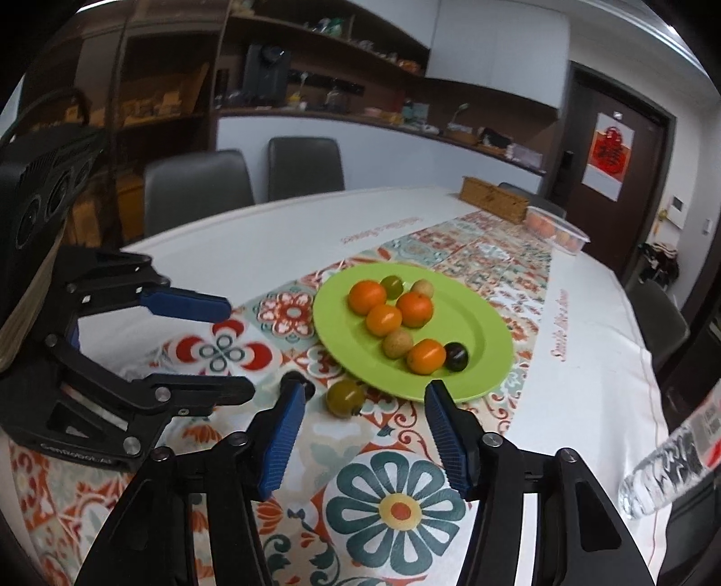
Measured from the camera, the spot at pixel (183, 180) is 66.2 centimetres away.
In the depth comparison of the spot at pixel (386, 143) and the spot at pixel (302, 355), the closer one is the spot at pixel (302, 355).
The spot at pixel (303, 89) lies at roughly 123.1 centimetres from the camera.
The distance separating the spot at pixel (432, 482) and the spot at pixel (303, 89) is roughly 183.0 centimetres.
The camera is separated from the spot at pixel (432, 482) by 16.6 centimetres.
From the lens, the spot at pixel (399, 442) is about 19.1 centimetres away.
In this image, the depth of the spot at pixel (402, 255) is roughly 44.8 centimetres.
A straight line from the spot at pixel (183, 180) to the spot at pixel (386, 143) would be 121.9 centimetres long.
